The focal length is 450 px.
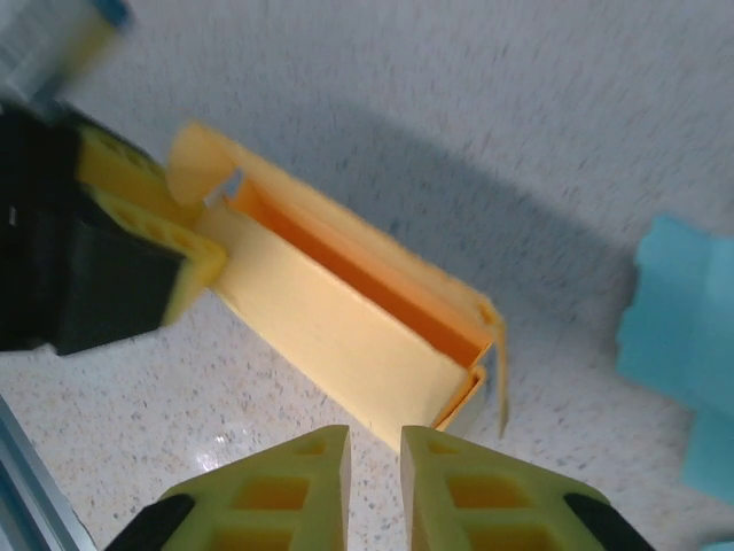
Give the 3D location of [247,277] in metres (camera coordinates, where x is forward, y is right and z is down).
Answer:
(0.197, -0.053, -0.001)

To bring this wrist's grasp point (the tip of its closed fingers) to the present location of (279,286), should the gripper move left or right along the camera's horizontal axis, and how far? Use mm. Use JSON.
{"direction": "left", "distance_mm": 39}

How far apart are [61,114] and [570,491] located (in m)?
0.21

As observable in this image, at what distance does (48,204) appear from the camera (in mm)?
136

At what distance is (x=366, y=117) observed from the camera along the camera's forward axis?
33.3 centimetres

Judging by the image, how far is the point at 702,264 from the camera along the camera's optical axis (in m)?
0.24

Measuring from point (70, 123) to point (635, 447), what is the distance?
29.8 cm

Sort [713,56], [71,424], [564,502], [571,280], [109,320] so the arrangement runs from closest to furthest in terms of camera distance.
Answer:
1. [564,502]
2. [109,320]
3. [571,280]
4. [713,56]
5. [71,424]

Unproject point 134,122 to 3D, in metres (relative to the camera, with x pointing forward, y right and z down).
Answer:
(0.392, -0.206, -0.139)

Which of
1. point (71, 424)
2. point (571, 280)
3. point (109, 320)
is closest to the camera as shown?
point (109, 320)

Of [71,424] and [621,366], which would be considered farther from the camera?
[71,424]

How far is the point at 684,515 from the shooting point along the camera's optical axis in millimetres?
214

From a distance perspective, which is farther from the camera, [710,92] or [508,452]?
[710,92]

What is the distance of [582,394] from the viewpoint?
0.24 meters

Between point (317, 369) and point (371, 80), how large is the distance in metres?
0.25

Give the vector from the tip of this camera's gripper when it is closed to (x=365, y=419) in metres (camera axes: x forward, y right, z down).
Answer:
(0.071, -0.003, 0.016)

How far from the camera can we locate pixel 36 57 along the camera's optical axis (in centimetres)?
11.6

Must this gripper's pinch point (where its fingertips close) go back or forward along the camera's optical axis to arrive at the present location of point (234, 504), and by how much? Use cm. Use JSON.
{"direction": "back", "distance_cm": 2.8}

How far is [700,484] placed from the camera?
203mm

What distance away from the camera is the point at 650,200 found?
264mm

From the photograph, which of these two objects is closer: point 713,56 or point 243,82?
point 713,56

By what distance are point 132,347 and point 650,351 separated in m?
0.33

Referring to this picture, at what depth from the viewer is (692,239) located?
0.809 ft

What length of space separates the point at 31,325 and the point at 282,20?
339 millimetres

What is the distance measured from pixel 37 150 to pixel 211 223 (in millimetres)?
71

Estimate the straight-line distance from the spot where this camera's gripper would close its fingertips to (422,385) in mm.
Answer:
73

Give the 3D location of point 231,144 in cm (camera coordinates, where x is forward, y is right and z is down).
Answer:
(18.3, -5.6, -5.6)
